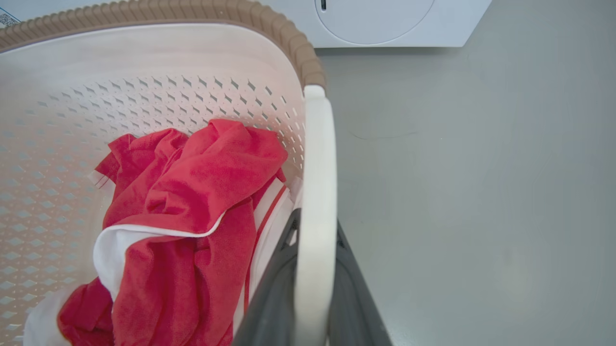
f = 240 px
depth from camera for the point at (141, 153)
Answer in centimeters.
21.6 centimetres
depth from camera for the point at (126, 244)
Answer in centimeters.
11.6 centimetres
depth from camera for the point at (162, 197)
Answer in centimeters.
13.4 centimetres
